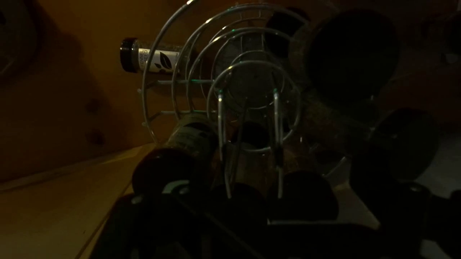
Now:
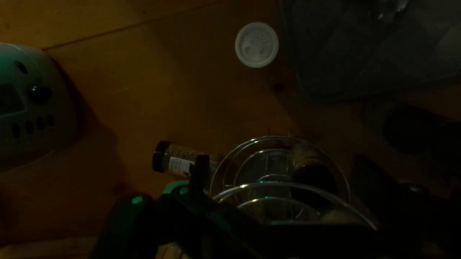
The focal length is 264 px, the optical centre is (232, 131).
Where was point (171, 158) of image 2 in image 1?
[139, 51]
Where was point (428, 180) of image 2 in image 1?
[406, 46]
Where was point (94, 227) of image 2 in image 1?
[74, 154]
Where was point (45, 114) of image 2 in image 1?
out of view
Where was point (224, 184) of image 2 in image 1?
[200, 83]
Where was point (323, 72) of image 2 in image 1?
out of view
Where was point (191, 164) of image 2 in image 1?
[161, 53]
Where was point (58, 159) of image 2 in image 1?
[23, 82]
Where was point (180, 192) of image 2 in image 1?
on the gripper
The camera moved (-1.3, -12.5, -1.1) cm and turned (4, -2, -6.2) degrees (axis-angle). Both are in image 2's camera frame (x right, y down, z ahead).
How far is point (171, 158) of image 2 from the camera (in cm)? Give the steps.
Match in image 1: (139, 51)
Lens distortion: small
Corrected for the turn = (139, 51) rotated by (-4, 2, 6.2) degrees = (159, 63)
Parallax in y = 63 - 158 = -95 px
Pixels from centre = 63 - 131 = -68 px
Depth = (focal length * move down - pixels from centre * move ahead) / parallax = (264 * (-12.5) - (-68) * (-1.1)) / (-95) = (-3300 - 74.8) / (-95) = -3374.8 / (-95) = 35.5 cm
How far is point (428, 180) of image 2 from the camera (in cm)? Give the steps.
Match in image 1: (406, 46)
Lens distortion: small
Corrected for the turn = (406, 46) rotated by (-4, 2, 6.2) degrees = (424, 84)
Parallax in y = 84 - 180 = -96 px
Pixels from centre = 84 - 131 = -47 px
Depth = (focal length * move down - pixels from centre * move ahead) / parallax = (264 * (-12.5) - (-47) * (-1.1)) / (-96) = (-3300 - 51.7) / (-96) = -3351.7 / (-96) = 34.9 cm
